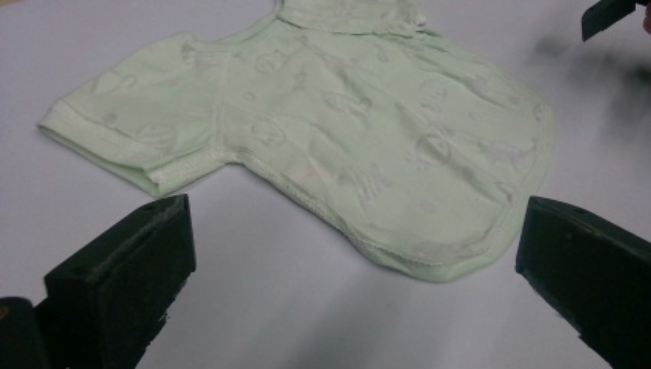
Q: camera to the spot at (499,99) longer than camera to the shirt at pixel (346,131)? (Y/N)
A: Y.
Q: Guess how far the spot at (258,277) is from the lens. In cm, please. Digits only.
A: 14.7
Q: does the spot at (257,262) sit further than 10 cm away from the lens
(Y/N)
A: Y.
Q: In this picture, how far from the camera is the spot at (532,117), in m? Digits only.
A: 0.238
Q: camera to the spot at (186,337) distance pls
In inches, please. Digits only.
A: 5.1
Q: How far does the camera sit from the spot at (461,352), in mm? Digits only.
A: 139
